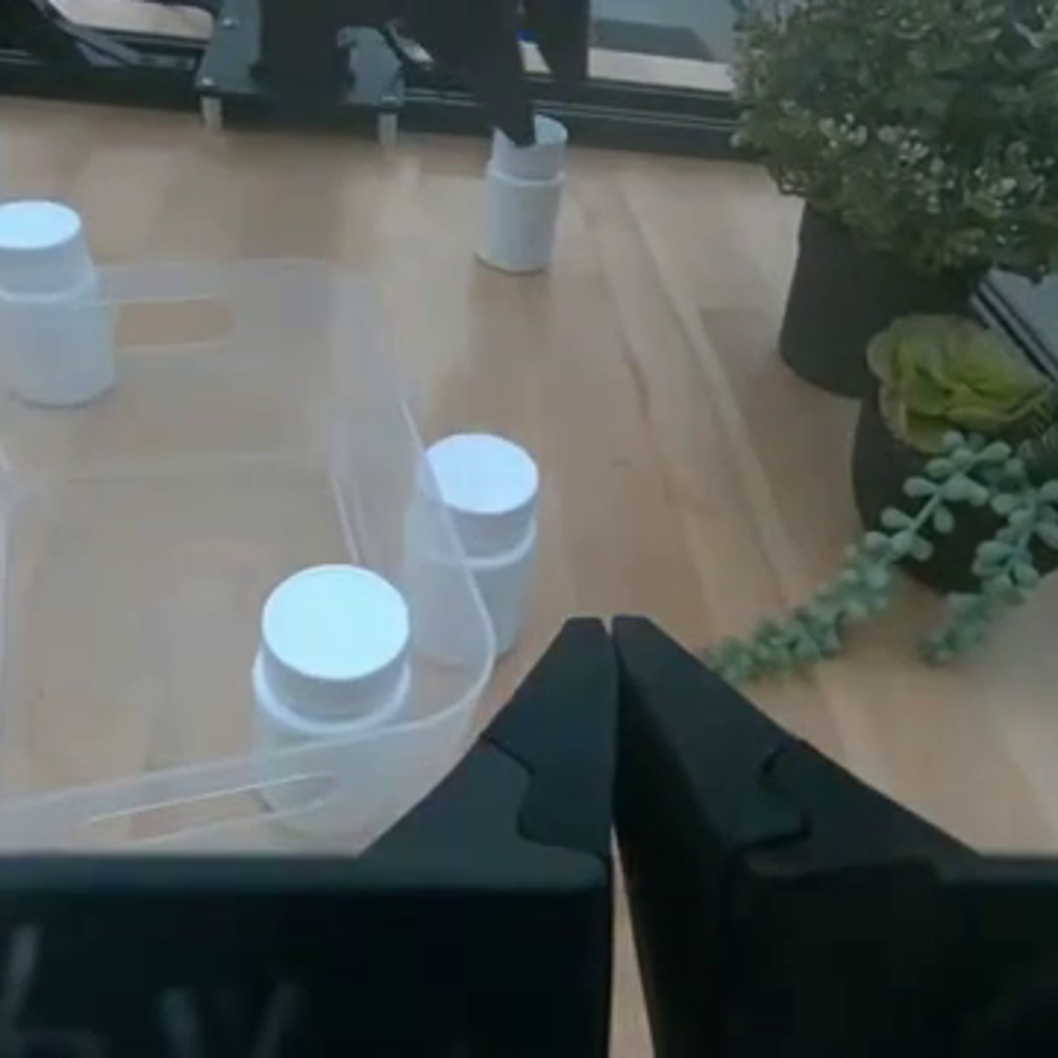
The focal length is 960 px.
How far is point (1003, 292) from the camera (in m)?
0.474
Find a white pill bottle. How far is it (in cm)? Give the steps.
Position in the image: (521, 189)
Opposite edges: (482, 186), (560, 199)
Size in pixels = sqrt((560 - 482)**2 + (199 - 186)**2) = 79 px
Actual size ~ 4.0 cm
Distance from the camera = focal length * actual size / size in pixels = 960 * 4.0 / 79 = 48.6 cm
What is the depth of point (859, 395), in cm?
46.0
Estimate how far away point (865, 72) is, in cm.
34.8
